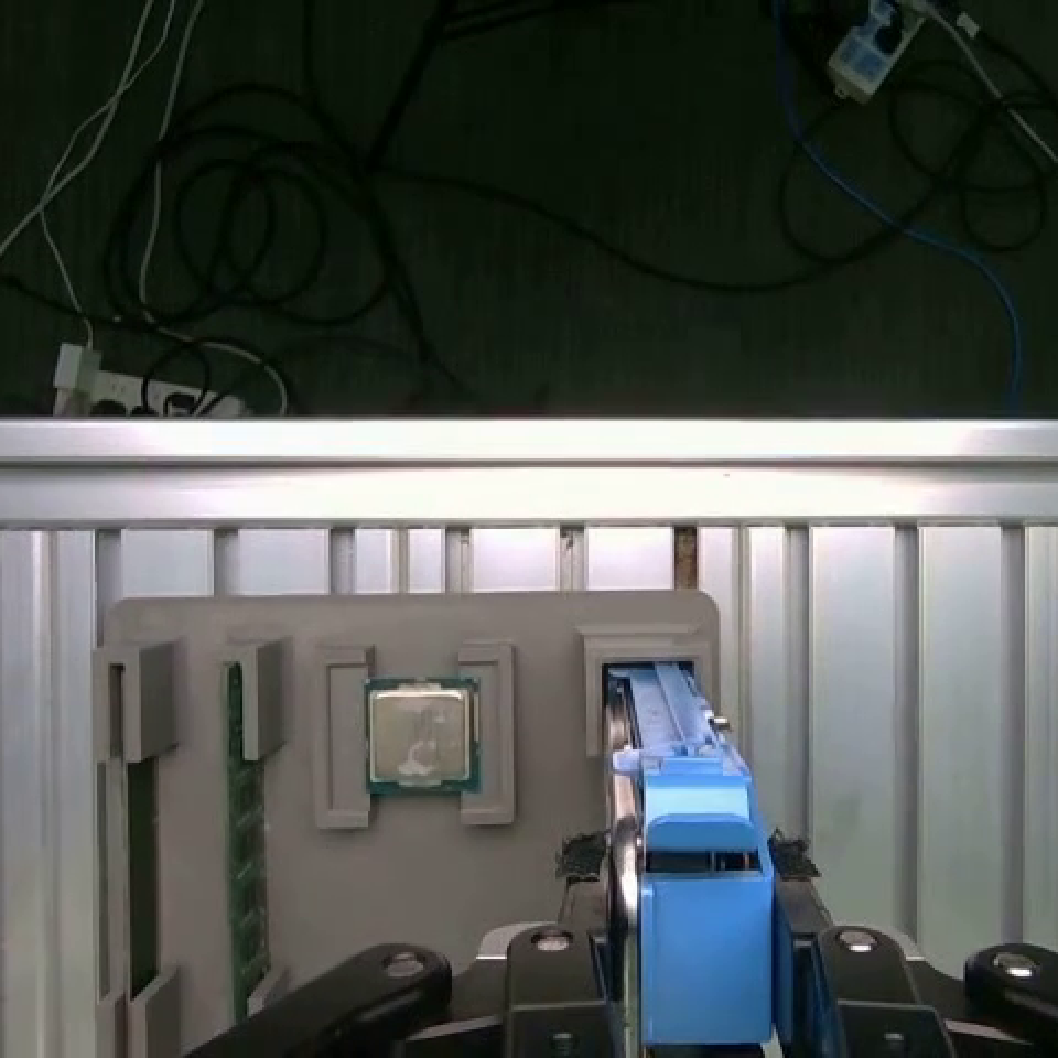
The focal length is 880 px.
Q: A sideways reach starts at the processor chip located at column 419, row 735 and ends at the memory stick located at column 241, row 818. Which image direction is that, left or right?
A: Left.
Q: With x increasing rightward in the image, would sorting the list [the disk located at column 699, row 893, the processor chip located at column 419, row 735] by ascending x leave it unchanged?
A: No.
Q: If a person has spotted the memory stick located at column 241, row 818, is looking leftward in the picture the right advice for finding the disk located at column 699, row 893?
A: No.
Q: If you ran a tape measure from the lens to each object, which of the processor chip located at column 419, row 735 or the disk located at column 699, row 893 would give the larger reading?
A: The processor chip.
